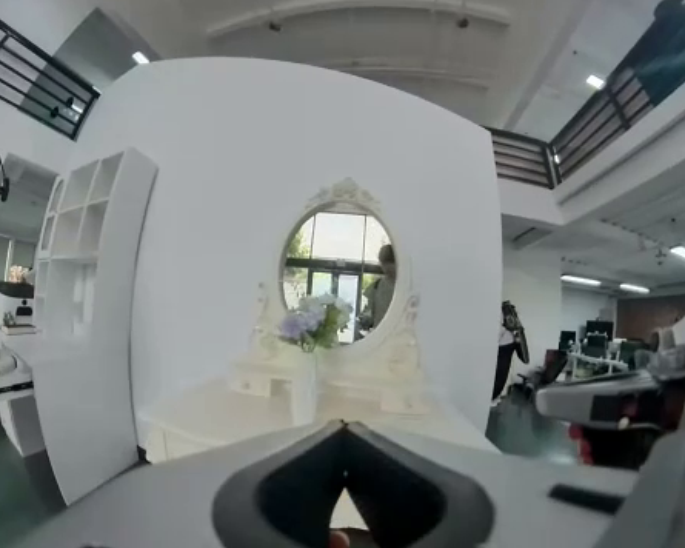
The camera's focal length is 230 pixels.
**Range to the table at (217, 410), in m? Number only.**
0.57

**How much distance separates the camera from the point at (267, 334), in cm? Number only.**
86

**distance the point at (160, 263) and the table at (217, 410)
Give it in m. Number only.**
0.92

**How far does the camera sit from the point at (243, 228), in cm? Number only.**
102

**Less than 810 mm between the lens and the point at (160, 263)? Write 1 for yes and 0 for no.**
0

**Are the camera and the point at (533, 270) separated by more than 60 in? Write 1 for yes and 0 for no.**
1

